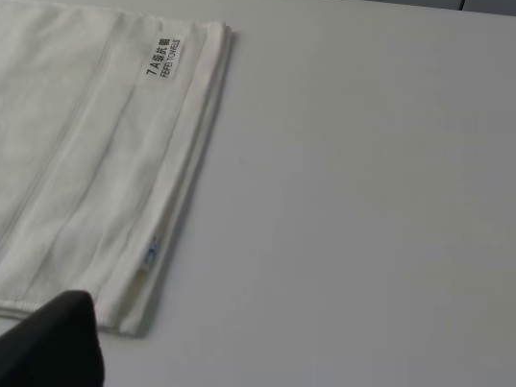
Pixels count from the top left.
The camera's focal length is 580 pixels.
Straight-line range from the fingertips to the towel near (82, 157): 40.2 cm.
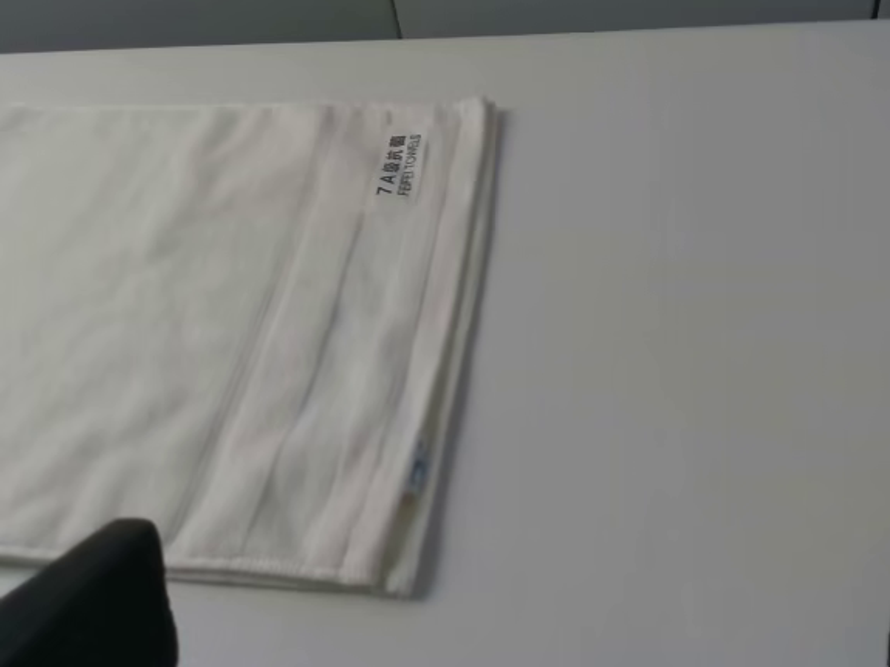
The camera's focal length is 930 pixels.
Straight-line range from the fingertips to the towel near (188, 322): 43.1 cm.
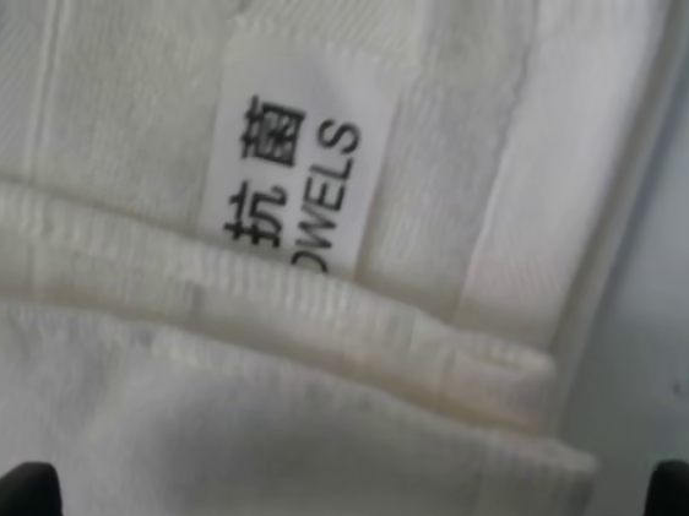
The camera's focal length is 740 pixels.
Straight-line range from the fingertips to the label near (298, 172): 5.4 cm.
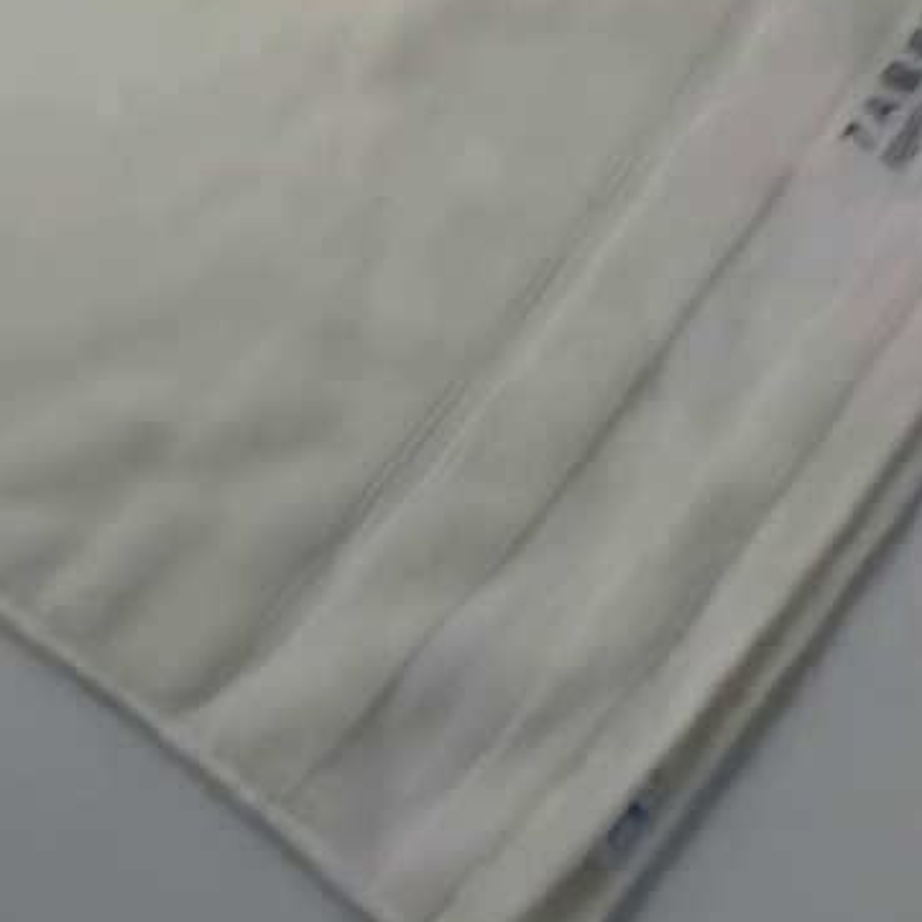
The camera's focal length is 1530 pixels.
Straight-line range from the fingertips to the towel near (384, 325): 32.2 cm.
